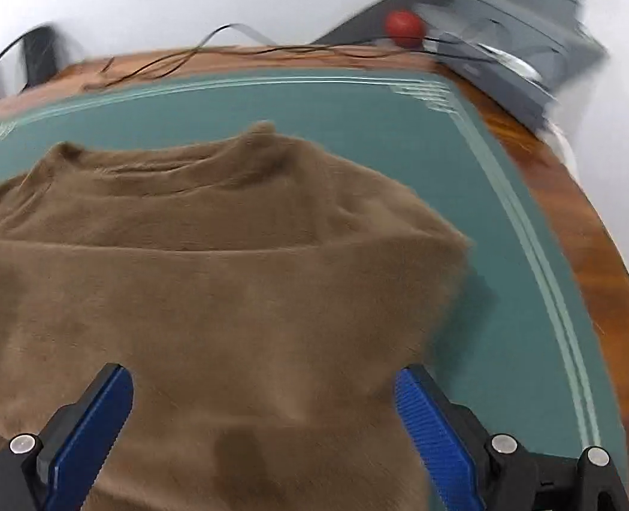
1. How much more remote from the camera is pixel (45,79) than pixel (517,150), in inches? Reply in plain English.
The depth gap between pixel (517,150) and the farther pixel (45,79) is 40.7 inches.
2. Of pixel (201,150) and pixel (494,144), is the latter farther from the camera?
yes
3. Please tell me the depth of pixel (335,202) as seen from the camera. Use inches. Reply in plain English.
Pixel (335,202) sits 9.3 inches from the camera.
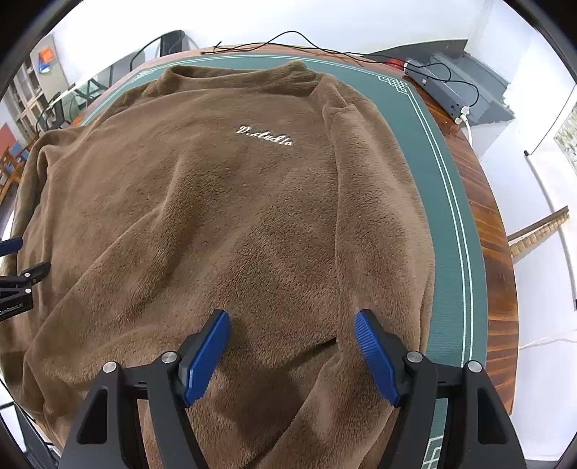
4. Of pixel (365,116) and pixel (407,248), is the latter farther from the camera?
no
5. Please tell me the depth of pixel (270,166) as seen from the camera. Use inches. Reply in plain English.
Pixel (270,166) sits 7.2 inches from the camera.
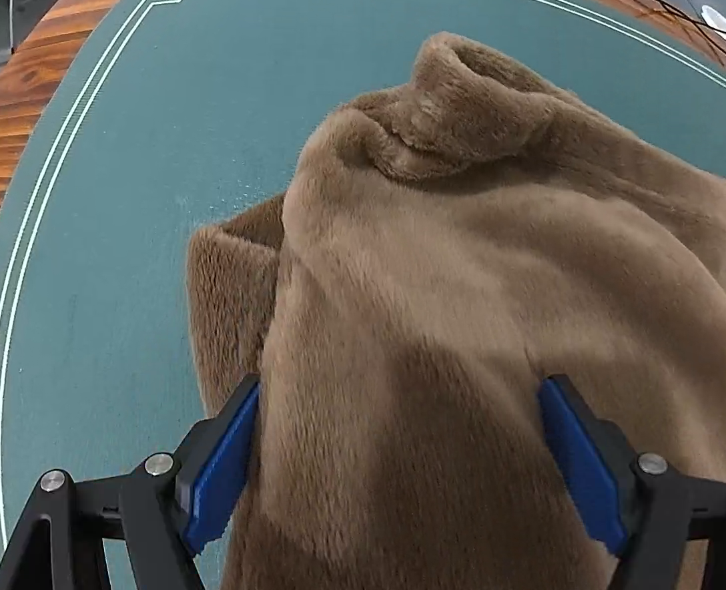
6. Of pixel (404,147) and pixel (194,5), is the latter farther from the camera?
yes
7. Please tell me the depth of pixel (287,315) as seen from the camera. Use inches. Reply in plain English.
Pixel (287,315) sits 4.7 inches from the camera.
